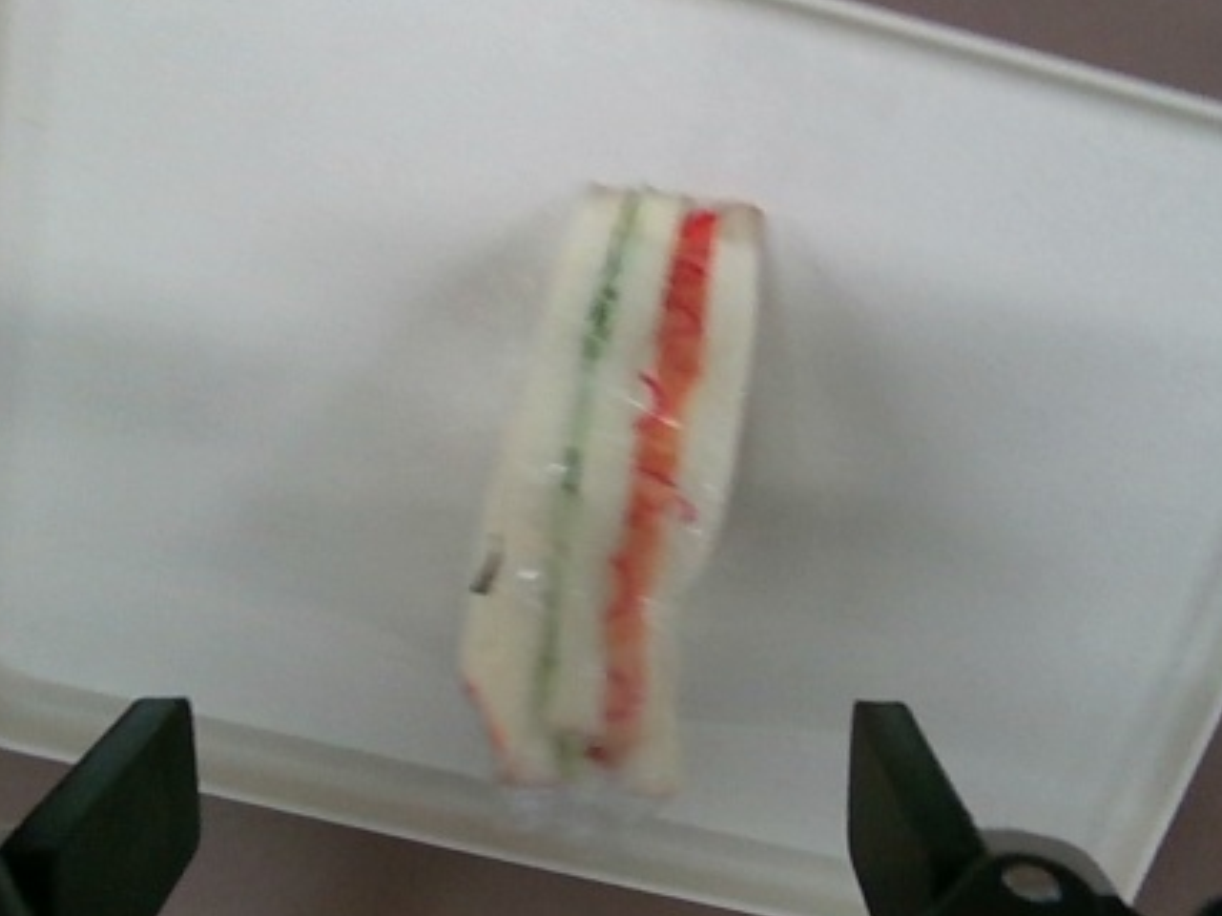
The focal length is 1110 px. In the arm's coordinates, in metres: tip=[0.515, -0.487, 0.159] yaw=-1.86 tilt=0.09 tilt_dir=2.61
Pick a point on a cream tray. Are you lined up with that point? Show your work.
Cream tray: at (210, 176)
Where the gripper would land: (569, 480)
Gap right in the picture ≈ -0.099 m
Gap up in the picture ≈ 0.066 m
Picture right, in the arm's axes = (cos(yaw), sin(yaw)) = (cos(-1.86), sin(-1.86)) = (-0.285, -0.958)
Picture up, in the arm's axes = (-sin(yaw), cos(yaw)) = (0.958, -0.285)
Move = gap right × picture right + gap up × picture up = -0.099 × (-0.285, -0.958) + 0.066 × (0.958, -0.285) = (0.091, 0.076) m
New position = tip + move = (0.515, -0.487) + (0.091, 0.076) = (0.606, -0.411) m
Length of the move = √(0.091² + 0.076²) = 0.119 m
Lined up (within 0.02 m)? 0.119 ≥ 0.02, so no
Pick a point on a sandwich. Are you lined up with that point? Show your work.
Sandwich: at (622, 490)
Where the gripper would land: (569, 480)
Gap right in the picture ≈ 0.012 m
Gap up in the picture ≈ -0.002 m
Picture right, in the arm's axes = (cos(yaw), sin(yaw)) = (cos(-1.86), sin(-1.86)) = (-0.285, -0.958)
Picture up, in the arm's axes = (-sin(yaw), cos(yaw)) = (0.958, -0.285)
Move = gap right × picture right + gap up × picture up = 0.012 × (-0.285, -0.958) + (-0.002) × (0.958, -0.285) = (-0.005, -0.011) m
New position = tip + move = (0.515, -0.487) + (-0.005, -0.011) = (0.510, -0.498) m
Length of the move = √((-0.005)² + (-0.011)²) = 0.012 m
Lined up (within 0.02 m)? 0.012 < 0.02, so yes
